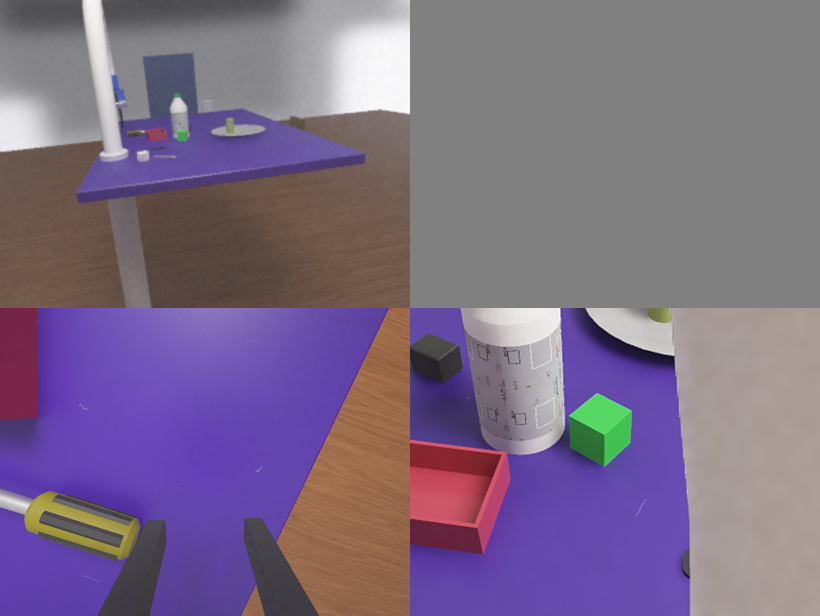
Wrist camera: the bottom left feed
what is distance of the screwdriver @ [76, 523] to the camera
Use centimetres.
12.2 cm
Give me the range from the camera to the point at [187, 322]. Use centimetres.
12.0 cm
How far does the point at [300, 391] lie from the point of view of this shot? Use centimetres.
12.8 cm
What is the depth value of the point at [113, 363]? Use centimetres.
12.6 cm
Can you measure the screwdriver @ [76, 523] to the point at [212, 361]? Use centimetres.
11.2 cm
